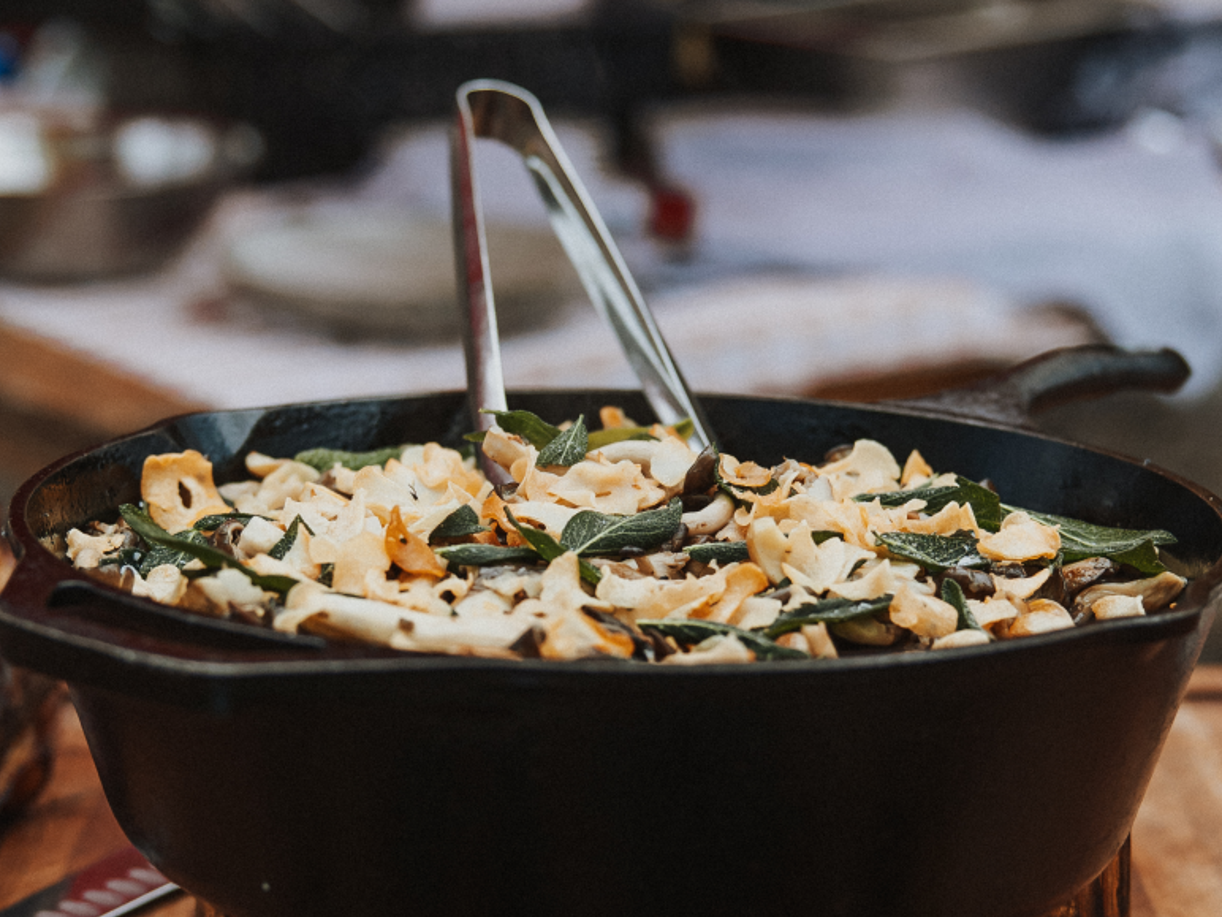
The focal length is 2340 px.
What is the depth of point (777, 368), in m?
1.380
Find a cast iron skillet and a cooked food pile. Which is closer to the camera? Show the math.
Cast iron skillet: at (633, 749), depth ≈ 56.1 cm
Cooked food pile: at (614, 551), depth ≈ 66.4 cm
Depths: 56.1 < 66.4
Closer to the camera: cast iron skillet
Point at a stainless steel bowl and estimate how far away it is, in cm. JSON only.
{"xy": [60, 192], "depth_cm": 140.6}
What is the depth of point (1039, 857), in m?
0.601
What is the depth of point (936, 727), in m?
0.565
